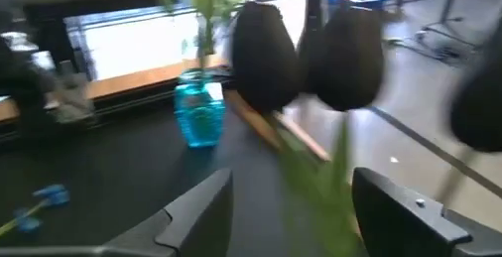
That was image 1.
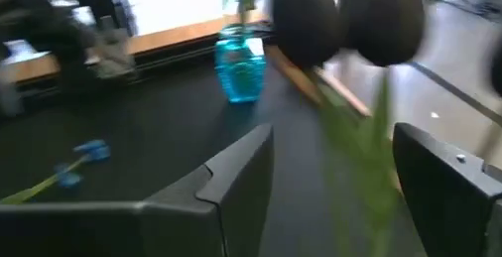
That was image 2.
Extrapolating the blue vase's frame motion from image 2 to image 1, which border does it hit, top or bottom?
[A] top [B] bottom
B
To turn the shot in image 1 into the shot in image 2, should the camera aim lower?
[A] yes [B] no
A
